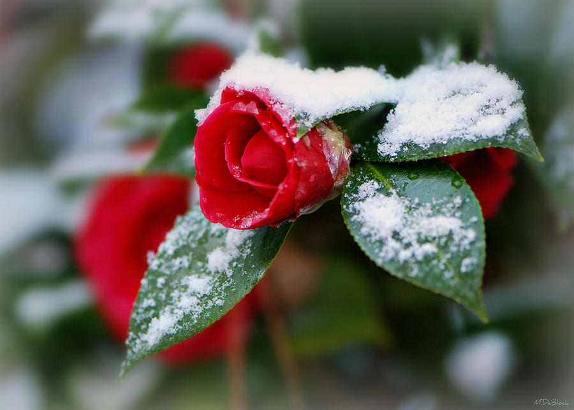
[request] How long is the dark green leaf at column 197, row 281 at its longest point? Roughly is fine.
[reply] roughly 7 cm
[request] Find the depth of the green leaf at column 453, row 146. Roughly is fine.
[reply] roughly 23 cm
